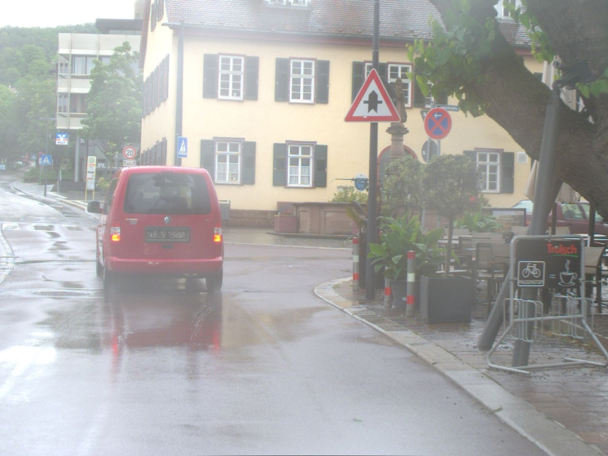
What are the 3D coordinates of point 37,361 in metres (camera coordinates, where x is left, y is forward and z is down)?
(2.37, 11.58, 1.18)

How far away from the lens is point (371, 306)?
17.3 metres

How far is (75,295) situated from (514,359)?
810 centimetres

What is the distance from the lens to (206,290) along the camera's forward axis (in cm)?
1910

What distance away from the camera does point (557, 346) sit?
12632mm

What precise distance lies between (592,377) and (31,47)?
27347 mm

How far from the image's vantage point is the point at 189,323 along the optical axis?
18128mm

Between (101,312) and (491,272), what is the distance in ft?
17.6

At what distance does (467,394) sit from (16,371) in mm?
3797

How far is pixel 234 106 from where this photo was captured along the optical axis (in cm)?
4706

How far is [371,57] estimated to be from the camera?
48.1 metres

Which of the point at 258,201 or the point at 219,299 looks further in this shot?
the point at 258,201

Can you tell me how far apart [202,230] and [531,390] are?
8.86 meters

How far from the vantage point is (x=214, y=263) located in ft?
59.9

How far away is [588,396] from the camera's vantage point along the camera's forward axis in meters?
9.75

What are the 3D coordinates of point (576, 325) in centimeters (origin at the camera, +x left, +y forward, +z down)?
(-280, 1340, 100)

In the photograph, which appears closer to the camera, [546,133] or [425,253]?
[546,133]

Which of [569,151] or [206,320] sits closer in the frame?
[569,151]

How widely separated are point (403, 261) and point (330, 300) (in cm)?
241

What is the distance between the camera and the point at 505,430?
8.64 m

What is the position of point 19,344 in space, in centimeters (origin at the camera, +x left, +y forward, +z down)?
(280, 1279, 113)

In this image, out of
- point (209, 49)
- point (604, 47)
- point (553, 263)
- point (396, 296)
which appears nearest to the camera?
point (604, 47)

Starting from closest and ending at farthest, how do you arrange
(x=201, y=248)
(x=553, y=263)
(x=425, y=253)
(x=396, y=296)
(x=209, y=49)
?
(x=553, y=263) → (x=425, y=253) → (x=396, y=296) → (x=201, y=248) → (x=209, y=49)
